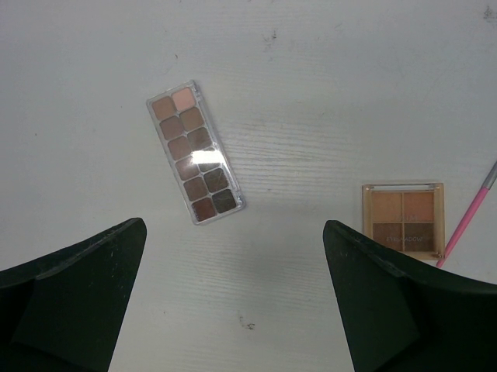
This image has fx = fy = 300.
> Of the two ends of the x-interval covering the long eyeshadow palette at (196,152) and the pink pencil at (466,218), which, right or left, is set by the pink pencil at (466,218)?
right
> If a robot wrongly reported which side of the pink pencil at (466,218) the long eyeshadow palette at (196,152) is on, what did it report, right or left?
right
> After applying np.flipud to the image, which would appear higher, the long eyeshadow palette at (196,152) or the square brown palette at (403,221)?
the square brown palette
> Is more or less of the square brown palette at (403,221) found on the photo's right half than on its left half?
more
> To tow the square brown palette at (403,221) further from the centre of the photo, which side of it should the rope be tied to, left or right?
right
